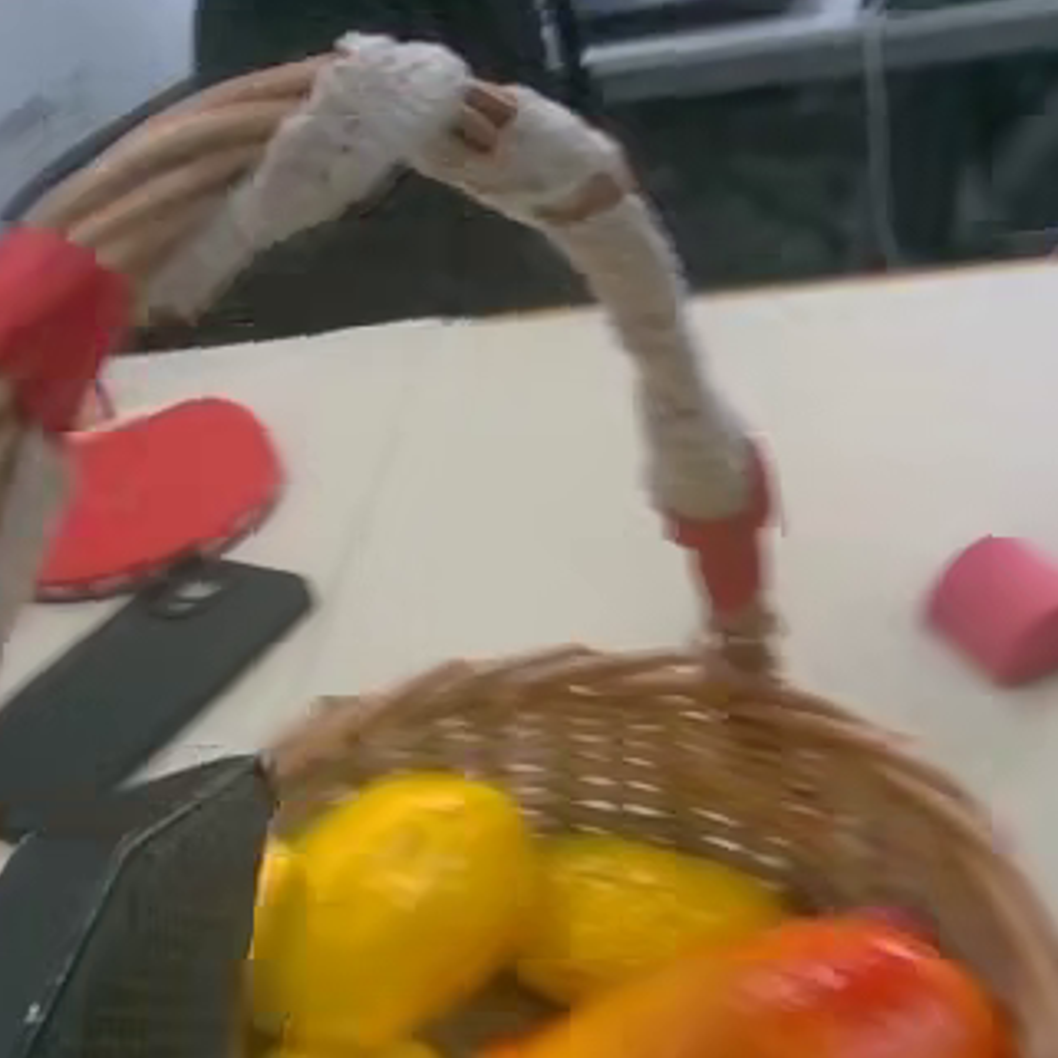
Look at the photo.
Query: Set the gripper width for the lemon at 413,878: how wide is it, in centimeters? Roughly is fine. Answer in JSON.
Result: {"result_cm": 6}
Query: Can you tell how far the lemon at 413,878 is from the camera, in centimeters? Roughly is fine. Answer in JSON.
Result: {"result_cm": 30}
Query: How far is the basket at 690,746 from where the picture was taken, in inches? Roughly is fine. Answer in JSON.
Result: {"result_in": 12}
